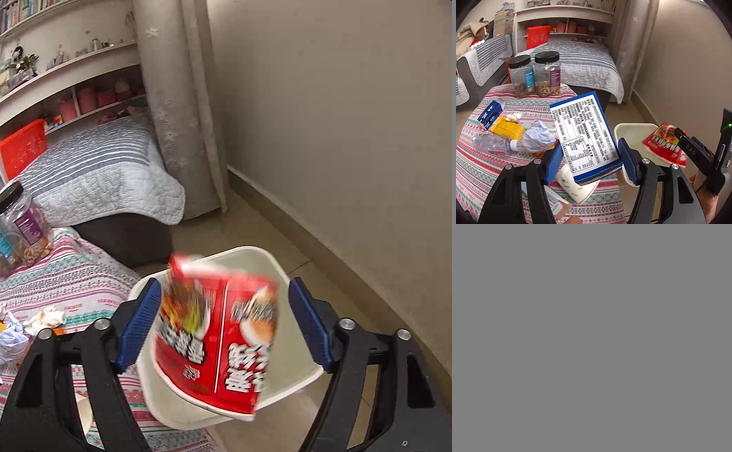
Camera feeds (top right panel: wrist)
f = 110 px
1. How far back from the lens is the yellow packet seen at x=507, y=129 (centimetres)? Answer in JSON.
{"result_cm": 25.0}
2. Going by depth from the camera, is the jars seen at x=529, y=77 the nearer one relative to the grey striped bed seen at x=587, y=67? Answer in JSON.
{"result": true}
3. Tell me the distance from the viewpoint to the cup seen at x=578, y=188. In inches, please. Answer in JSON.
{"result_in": 6.5}
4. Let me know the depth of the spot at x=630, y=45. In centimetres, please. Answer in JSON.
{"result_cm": 50.7}
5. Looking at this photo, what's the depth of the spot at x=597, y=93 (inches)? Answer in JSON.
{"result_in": 21.3}
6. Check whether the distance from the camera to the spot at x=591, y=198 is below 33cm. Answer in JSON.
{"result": true}
